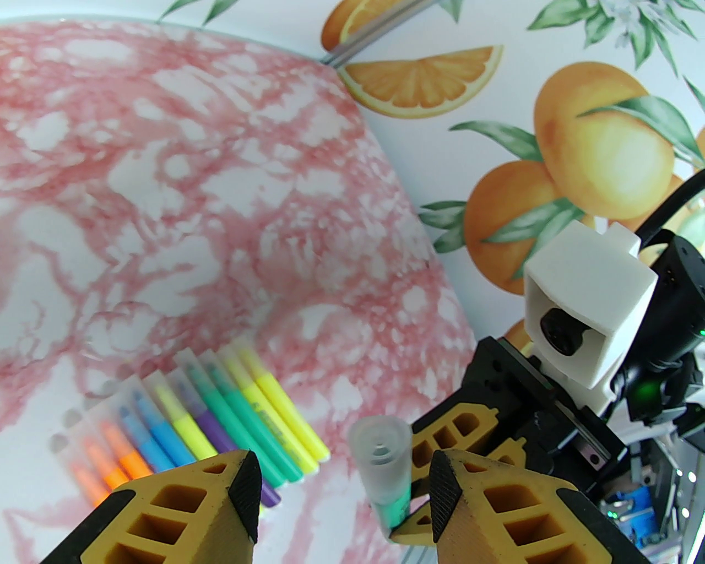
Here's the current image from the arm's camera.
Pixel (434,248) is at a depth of 75 cm.
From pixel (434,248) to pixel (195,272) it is 56 cm.
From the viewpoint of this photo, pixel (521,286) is 68 cm away.
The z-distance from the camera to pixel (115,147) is 25 cm.
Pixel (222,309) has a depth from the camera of 29 cm.
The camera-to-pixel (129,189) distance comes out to 26 cm.
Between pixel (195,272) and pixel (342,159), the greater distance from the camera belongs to pixel (342,159).
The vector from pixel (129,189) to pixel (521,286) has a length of 68 cm.
